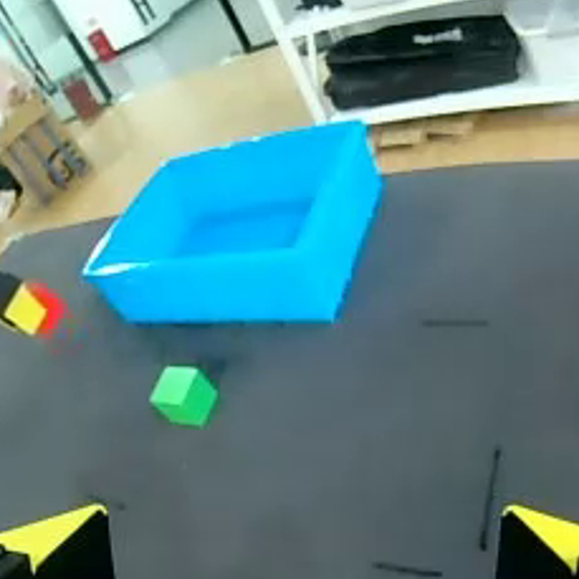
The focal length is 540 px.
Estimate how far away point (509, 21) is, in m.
1.546
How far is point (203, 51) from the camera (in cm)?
350.0
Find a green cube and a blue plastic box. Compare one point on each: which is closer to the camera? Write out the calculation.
Green cube: at (185, 398), depth ≈ 35.6 cm
Blue plastic box: at (241, 233), depth ≈ 50.8 cm
Comparison: 35.6 < 50.8
Closer: green cube
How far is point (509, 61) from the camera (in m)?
1.569
